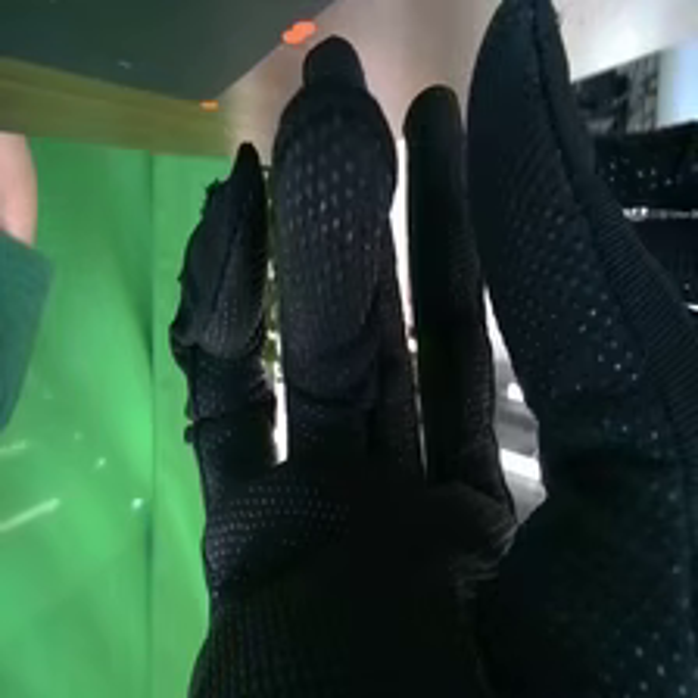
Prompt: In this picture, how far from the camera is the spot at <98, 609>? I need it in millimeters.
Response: roughly 1037 mm

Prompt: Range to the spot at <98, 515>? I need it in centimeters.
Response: roughly 102 cm

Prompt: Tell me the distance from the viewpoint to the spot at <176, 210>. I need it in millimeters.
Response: roughly 1166 mm

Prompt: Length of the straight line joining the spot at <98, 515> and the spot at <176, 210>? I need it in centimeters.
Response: roughly 58 cm

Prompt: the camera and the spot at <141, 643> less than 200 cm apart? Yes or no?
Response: yes

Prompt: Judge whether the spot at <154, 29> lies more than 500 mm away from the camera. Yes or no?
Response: no

